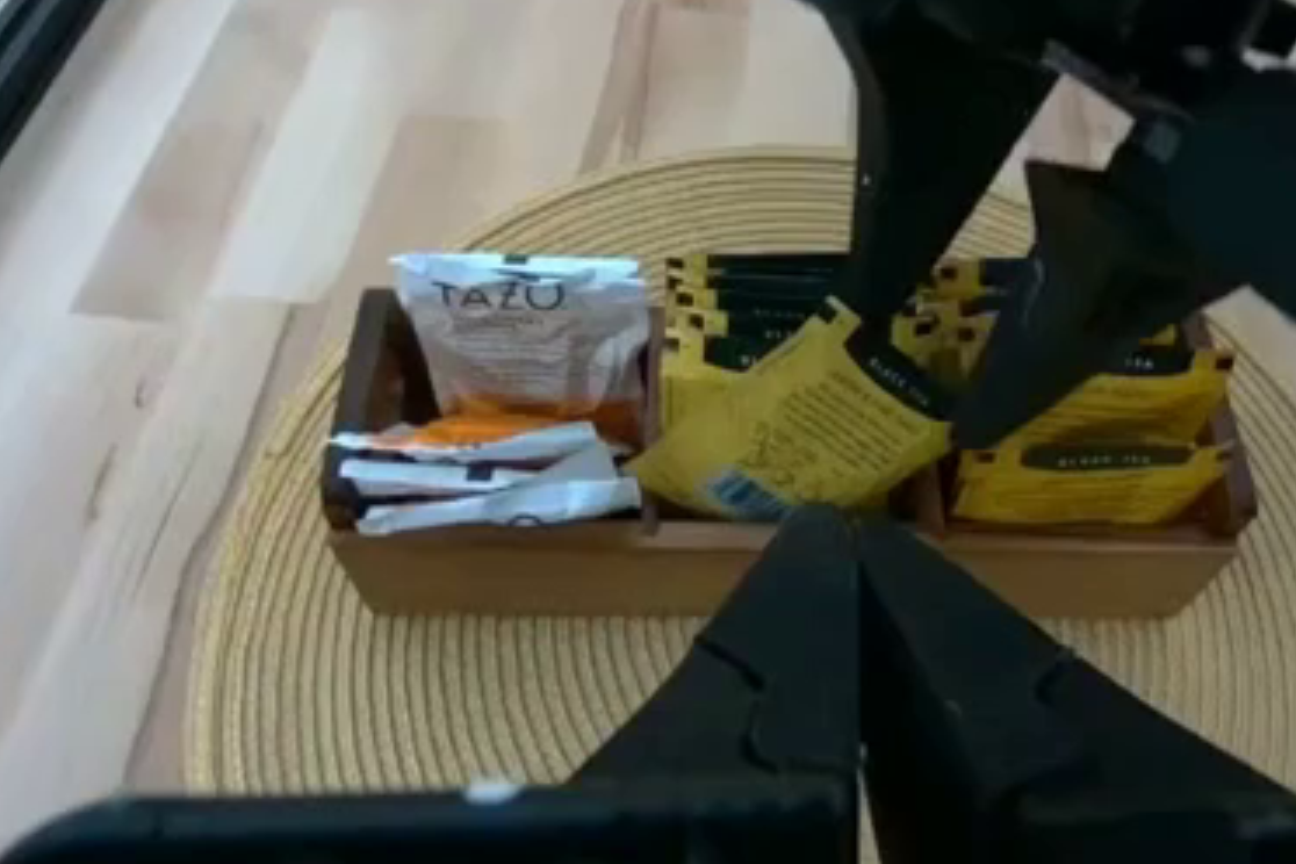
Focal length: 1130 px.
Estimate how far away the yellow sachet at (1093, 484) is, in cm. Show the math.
Real size ≈ 6.4 cm
Endpoints: (960, 480), (1204, 488)
Size in the image = √((1204 - 960)² + (488 - 480)²) = 244 px
Depth = focal length × real size / size in the image = 1130 × 6.4 / 244 = 29.6 cm
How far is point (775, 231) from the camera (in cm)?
41.7
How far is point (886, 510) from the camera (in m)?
0.32
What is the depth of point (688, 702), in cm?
6.8
